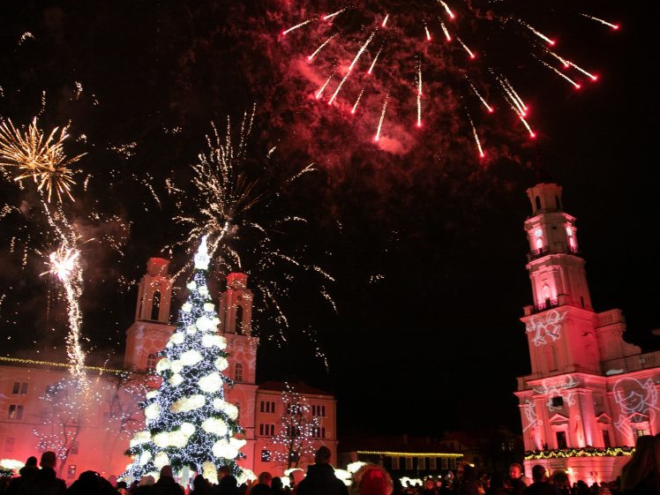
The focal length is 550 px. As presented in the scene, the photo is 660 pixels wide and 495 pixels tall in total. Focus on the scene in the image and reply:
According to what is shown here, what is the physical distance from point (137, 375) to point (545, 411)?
3312cm

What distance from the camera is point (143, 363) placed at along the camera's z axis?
156ft

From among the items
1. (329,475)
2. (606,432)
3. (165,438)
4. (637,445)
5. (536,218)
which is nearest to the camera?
(637,445)

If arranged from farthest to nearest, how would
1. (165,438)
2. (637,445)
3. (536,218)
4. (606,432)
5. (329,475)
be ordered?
(536,218)
(606,432)
(165,438)
(329,475)
(637,445)

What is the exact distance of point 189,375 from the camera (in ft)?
67.8

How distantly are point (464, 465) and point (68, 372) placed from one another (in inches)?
1754

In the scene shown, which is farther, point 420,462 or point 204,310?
point 420,462

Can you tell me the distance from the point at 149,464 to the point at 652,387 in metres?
36.3

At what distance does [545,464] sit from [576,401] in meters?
5.17

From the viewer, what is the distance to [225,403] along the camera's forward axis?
836 inches

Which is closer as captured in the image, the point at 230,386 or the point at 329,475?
the point at 329,475

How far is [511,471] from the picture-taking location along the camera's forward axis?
13.2 meters

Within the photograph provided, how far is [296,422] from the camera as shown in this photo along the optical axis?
179 ft

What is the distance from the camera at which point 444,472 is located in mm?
65420

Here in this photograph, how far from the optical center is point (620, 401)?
41947 mm

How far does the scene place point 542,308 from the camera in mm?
46142

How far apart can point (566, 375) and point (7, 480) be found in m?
39.8

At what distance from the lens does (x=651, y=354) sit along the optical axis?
41.0m

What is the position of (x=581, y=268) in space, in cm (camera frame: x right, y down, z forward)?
(2142, 183, 4725)

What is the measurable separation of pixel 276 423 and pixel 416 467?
2096 cm

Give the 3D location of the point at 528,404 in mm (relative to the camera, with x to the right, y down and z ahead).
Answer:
(16257, 12926, 45323)

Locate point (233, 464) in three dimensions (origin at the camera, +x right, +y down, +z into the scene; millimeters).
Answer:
(-3612, 8111, 20415)

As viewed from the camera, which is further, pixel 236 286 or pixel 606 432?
pixel 236 286
